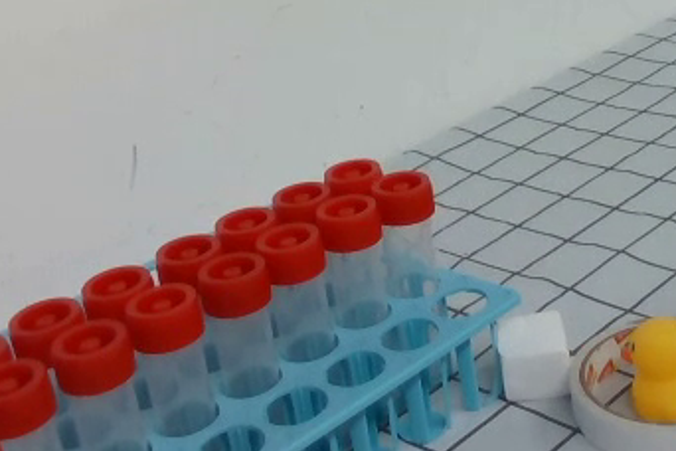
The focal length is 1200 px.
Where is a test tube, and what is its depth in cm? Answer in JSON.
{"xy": [163, 317], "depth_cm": 47.3}
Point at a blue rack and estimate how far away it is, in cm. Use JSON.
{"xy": [281, 448], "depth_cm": 48.3}
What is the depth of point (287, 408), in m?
0.516
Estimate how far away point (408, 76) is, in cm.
91.1
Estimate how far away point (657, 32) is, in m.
1.152
